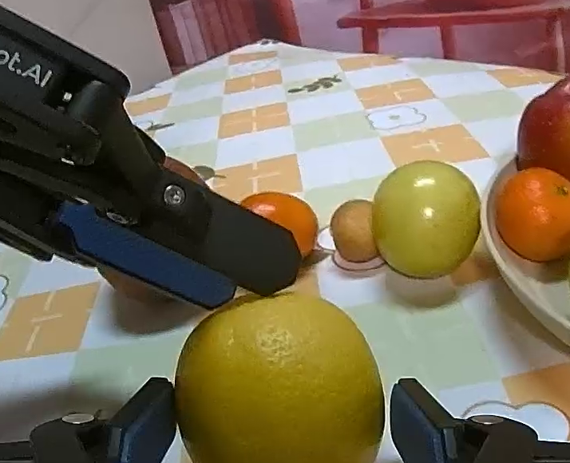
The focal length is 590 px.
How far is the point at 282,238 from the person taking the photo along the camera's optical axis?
14.8 centimetres

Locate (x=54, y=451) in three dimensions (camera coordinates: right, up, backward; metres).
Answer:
(-0.036, -0.034, -0.083)

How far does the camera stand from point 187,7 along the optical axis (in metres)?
0.857

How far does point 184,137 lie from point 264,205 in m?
0.214

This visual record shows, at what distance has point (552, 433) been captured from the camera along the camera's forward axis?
0.161 metres

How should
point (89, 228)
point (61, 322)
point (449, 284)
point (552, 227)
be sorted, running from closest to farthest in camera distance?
point (89, 228) → point (552, 227) → point (449, 284) → point (61, 322)

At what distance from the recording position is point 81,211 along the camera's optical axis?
0.175 metres

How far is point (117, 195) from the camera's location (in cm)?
12.7

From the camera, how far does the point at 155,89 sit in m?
0.610

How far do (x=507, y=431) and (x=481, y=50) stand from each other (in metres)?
0.902

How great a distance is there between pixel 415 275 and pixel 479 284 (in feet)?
0.090

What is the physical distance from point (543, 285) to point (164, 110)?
1.332 ft

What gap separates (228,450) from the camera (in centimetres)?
11.8

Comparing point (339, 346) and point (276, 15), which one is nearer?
point (339, 346)

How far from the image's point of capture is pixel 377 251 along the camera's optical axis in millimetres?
252

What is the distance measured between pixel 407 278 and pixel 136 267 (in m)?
0.116

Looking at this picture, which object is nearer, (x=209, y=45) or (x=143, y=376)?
(x=143, y=376)

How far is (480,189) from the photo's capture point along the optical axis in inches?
11.65

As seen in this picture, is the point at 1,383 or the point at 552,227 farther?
the point at 1,383

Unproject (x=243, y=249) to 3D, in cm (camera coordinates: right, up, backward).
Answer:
(-1.0, -0.4, -14.3)

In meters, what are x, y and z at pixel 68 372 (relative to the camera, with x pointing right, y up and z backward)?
(-0.093, -0.060, -0.239)

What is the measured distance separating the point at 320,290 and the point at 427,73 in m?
0.288

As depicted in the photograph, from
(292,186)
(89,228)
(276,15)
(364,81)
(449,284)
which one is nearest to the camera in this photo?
(89,228)
